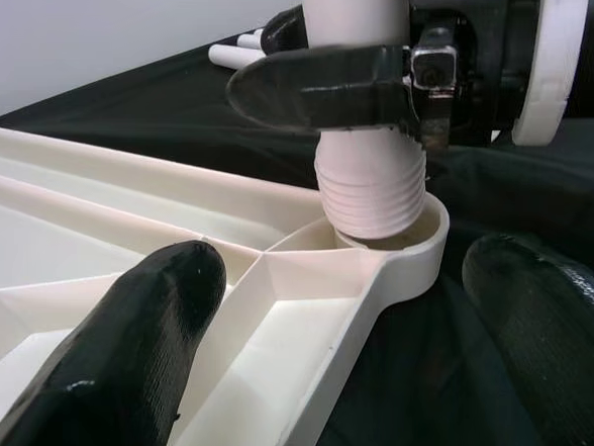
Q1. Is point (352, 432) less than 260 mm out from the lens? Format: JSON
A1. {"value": true}

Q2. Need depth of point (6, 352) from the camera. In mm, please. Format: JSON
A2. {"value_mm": 202}

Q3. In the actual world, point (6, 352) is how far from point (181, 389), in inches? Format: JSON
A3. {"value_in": 6.9}

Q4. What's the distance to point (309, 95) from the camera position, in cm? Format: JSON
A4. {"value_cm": 11.8}

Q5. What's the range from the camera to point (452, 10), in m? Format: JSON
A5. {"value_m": 0.104}

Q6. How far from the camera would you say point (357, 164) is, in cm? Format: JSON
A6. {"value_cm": 15.1}

